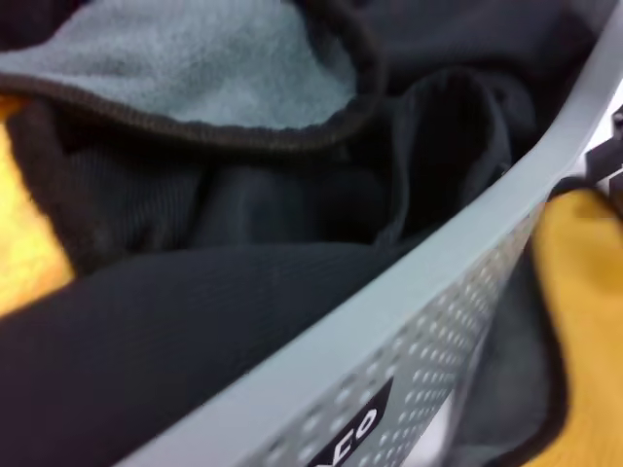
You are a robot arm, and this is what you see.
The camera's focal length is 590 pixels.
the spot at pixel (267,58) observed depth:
15.1cm
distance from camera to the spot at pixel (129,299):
8.9cm
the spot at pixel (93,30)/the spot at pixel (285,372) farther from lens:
the spot at pixel (93,30)
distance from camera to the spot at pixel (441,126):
13.3cm
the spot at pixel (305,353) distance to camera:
9.1cm
